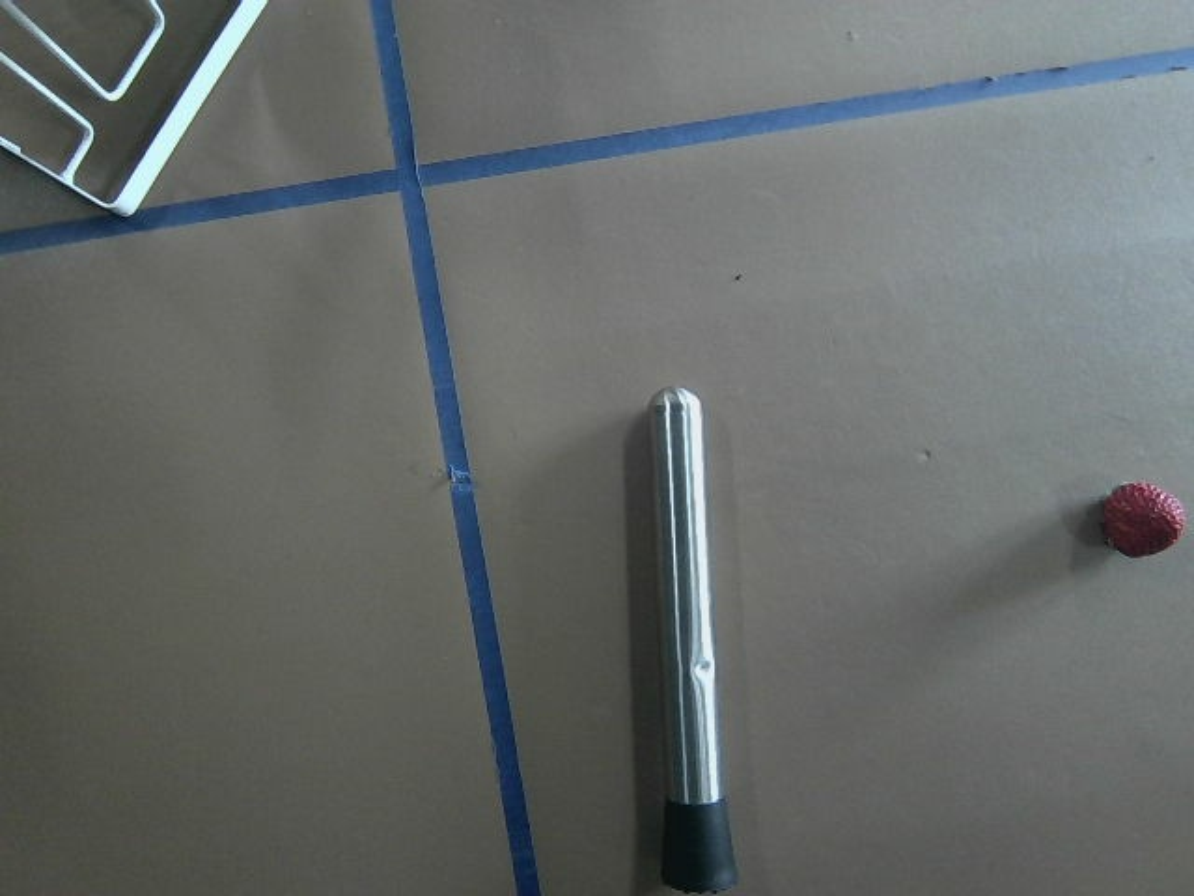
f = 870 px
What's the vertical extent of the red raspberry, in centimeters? 2.8 centimetres.
